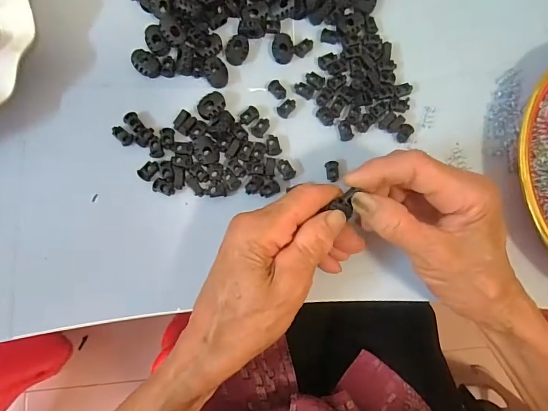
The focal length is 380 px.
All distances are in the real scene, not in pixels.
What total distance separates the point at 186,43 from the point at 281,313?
208 mm

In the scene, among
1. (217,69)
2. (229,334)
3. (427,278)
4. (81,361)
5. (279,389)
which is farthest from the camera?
(81,361)

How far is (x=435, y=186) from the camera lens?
0.220 m

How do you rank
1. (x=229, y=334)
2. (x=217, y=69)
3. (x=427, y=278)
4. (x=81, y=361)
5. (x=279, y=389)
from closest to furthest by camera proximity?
(x=229, y=334) → (x=427, y=278) → (x=217, y=69) → (x=279, y=389) → (x=81, y=361)

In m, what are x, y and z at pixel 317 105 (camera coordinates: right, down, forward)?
(0.034, -0.077, 0.295)

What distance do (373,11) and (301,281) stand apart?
0.231 meters

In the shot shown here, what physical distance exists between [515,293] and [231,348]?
16.8 cm

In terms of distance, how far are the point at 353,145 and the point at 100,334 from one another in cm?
91.7

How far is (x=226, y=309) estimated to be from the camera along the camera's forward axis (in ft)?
0.672

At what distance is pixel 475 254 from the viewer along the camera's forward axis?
212mm

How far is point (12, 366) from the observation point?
2.613 ft

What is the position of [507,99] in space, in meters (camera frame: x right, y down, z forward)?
(0.184, -0.083, 0.296)

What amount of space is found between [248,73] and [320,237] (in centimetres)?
15.3

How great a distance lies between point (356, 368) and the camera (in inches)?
14.77

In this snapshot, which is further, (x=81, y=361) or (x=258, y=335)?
(x=81, y=361)

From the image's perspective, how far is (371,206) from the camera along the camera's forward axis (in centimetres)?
22.7

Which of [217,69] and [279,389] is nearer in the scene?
[217,69]

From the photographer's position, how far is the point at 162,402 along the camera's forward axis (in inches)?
8.54

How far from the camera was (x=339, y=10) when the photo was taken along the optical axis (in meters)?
0.304

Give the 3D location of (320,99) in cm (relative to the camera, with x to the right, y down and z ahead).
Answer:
(3.6, -8.2, 29.6)

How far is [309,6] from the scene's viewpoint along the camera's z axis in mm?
300

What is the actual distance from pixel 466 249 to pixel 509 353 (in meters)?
0.080

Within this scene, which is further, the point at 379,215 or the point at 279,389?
the point at 279,389
